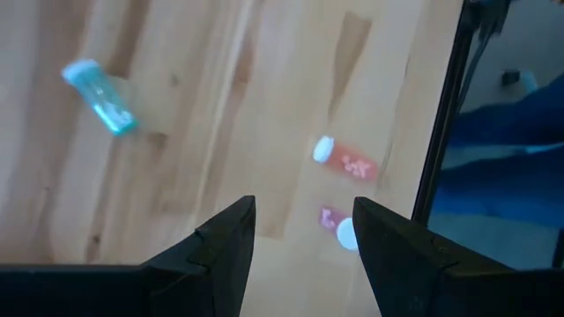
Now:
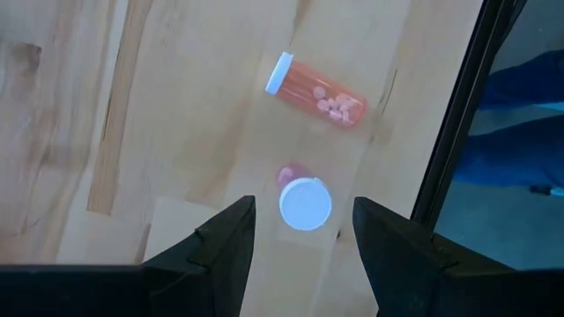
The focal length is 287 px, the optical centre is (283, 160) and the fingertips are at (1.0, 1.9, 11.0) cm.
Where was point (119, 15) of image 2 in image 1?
[220, 110]
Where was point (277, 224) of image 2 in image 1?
[318, 249]
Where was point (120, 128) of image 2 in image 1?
[216, 184]
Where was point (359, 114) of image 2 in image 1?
[371, 173]
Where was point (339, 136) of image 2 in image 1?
[359, 186]
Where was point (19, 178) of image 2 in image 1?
[145, 223]
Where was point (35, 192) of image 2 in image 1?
[155, 232]
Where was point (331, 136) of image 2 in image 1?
[354, 186]
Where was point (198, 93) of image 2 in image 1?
[268, 161]
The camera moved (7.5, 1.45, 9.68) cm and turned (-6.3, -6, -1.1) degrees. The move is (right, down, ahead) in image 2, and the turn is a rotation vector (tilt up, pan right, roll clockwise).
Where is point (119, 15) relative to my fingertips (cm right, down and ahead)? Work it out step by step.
Match in image 1: (220, 110)
Lens distortion: small
With the camera's turn undone = (220, 110) rotated by (6.3, 6, 1.1) degrees = (251, 77)
Shift in x = 251 - 119 = 132 px
Pixels from centre = 251 - 283 = -32 px
Depth = (focal length · move right - pixels from centre · move ahead) / shift = (287 · 7.5 - (-32) · 9.68) / 132 = (2152.5 - (-309.76)) / 132 = 2462.26 / 132 = 18.7 cm
Right of the camera ≈ -10.9 cm
Down from the camera ≈ -9.7 cm
Offset = (right, down, depth) - fingertips = (-10.9, -9.7, 18.7) - (1.0, 1.9, 11.0) = (-11.9, -11.6, 7.7) cm
Between the fingers? no
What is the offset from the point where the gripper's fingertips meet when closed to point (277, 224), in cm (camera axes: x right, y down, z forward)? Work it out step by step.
Match in image 1: (318, 249)
Lens distortion: small
With the camera's turn undone = (318, 249) rotated by (6.3, 6, 1.1) degrees = (346, 218)
Shift in x = 346 - 277 = 69 px
Pixels from centre = 346 - 283 = 63 px
Depth = (focal length · move right - pixels from centre · move ahead) / shift = (287 · 7.5 - 63 · 9.68) / 69 = (2152.5 - 609.84) / 69 = 1542.66 / 69 = 22.4 cm
Right of the camera = (x - centre x) · depth / focal length = (277 - 283) · 22.4 / 287 = -0.5 cm
Down from the camera = (y - centre y) · depth / focal length = (224 - 160) · 22.4 / 287 = 5.0 cm
Offset = (right, down, depth) - fingertips = (-0.5, 5.0, 22.4) - (1.0, 1.9, 11.0) = (-1.5, 3.1, 11.4) cm
Between the fingers? no
